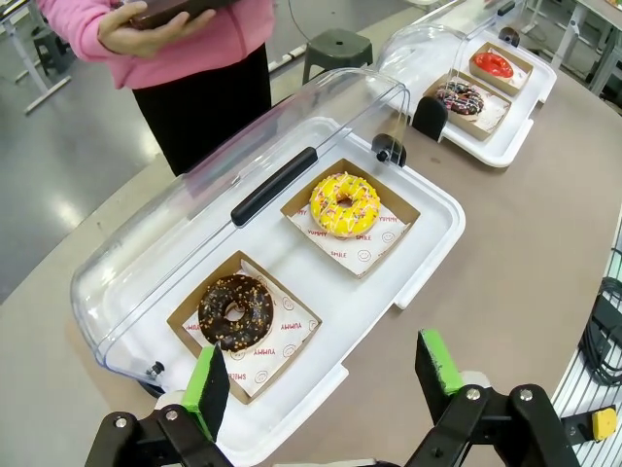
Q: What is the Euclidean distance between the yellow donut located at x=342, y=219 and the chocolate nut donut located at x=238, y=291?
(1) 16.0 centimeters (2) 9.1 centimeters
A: 1
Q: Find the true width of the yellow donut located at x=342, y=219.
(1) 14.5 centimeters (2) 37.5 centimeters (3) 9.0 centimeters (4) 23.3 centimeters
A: 3
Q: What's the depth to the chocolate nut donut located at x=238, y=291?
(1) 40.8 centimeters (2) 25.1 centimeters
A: 1
